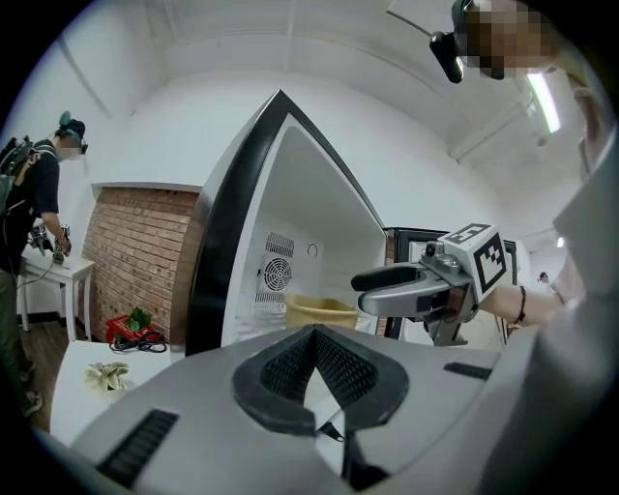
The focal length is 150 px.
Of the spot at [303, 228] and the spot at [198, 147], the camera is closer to the spot at [303, 228].
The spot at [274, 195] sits 26 cm from the camera.
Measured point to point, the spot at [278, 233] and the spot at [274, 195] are 12 cm apart.
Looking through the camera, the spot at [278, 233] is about 36 cm away.
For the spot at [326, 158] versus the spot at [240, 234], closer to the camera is the spot at [240, 234].
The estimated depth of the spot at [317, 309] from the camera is 18 cm.
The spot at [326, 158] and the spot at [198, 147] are 109 cm apart.
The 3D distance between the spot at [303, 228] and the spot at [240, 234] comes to 33 cm.
